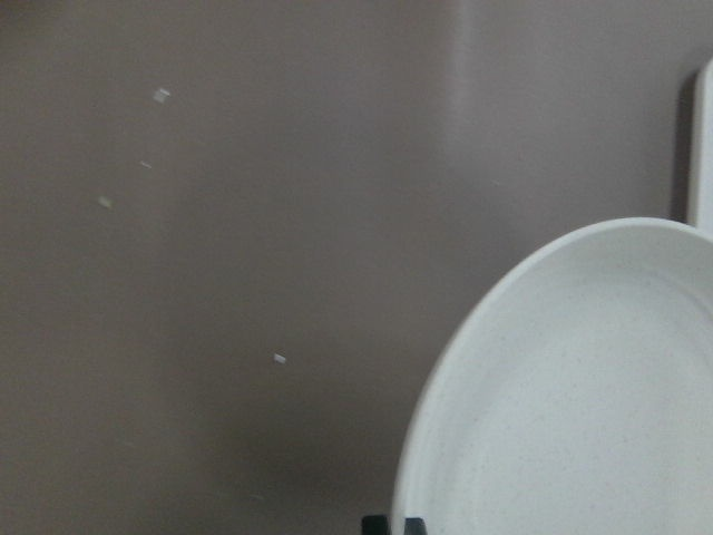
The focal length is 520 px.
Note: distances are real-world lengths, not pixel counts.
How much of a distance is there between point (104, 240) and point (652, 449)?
9.82 inches

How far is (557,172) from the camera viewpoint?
0.328 metres

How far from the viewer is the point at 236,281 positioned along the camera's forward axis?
260mm

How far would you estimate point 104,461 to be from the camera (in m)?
0.231

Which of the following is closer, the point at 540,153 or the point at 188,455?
the point at 188,455

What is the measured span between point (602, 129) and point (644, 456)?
0.229 m

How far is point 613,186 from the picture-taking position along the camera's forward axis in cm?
34.0

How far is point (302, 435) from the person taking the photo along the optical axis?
0.849 feet

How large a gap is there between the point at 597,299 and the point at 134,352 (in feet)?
0.656

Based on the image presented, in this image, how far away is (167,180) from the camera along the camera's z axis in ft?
0.843

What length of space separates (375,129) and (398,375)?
0.451 ft

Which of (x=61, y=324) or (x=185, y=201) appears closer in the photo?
(x=61, y=324)

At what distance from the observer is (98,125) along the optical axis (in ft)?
0.824

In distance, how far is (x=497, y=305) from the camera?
0.169 metres

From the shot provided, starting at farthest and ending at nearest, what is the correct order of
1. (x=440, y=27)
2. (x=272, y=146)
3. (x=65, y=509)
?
1. (x=440, y=27)
2. (x=272, y=146)
3. (x=65, y=509)

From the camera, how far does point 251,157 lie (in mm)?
271

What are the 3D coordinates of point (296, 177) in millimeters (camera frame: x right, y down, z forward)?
(-32, -50, 277)

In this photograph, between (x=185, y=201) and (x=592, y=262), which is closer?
(x=592, y=262)

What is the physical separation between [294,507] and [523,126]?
0.256 metres

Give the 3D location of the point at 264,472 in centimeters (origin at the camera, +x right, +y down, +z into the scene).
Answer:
(-4.5, 9.7, 25.1)

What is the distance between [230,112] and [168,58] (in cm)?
4.0

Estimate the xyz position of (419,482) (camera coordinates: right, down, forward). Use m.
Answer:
(0.019, 0.066, 0.161)

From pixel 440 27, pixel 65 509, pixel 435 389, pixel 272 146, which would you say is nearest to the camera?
pixel 435 389
